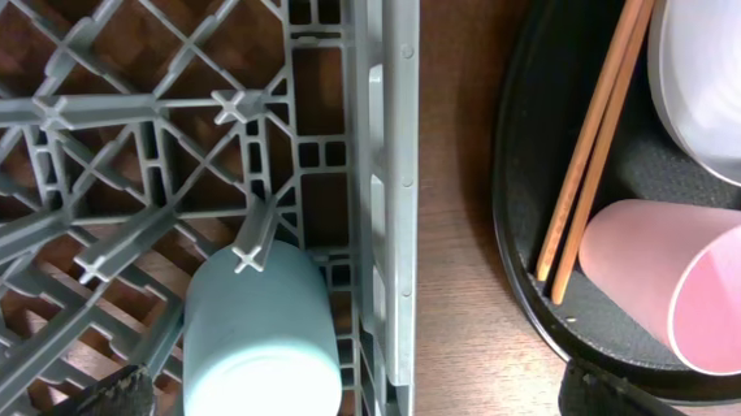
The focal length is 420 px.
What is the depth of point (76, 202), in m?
0.211
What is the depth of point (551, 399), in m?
0.306
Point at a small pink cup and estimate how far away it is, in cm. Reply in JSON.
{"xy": [679, 259], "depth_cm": 18.0}
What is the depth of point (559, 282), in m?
0.263
